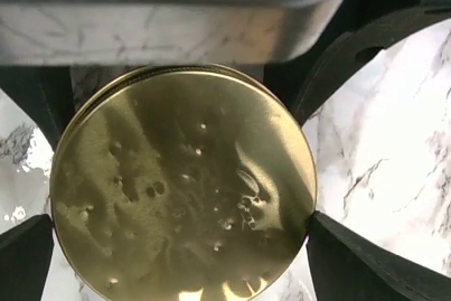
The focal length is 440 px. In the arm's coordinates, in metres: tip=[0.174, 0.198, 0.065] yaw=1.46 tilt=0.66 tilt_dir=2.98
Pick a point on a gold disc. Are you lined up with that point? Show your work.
Gold disc: at (182, 182)
Spot straight below the gripper: (176, 226)
Offset right in the image ≈ 0.003 m
Offset up in the image ≈ 0.018 m
Image right, in the arm's axes = (cos(yaw), sin(yaw)) = (cos(1.46), sin(1.46)) = (0.111, 0.994)
Image up, in the arm's axes = (-sin(yaw), cos(yaw)) = (-0.994, 0.111)
Move = offset right × image right + offset up × image up = 0.003 × (0.111, 0.994) + 0.018 × (-0.994, 0.111) = (-0.018, 0.005) m
Target = tip + move = (0.174, 0.198) + (-0.018, 0.005) = (0.156, 0.203) m
Distance to move = √((-0.018)² + 0.005²) = 0.019 m
Lined up (within 0.02 m)? 0.019 < 0.02, so yes
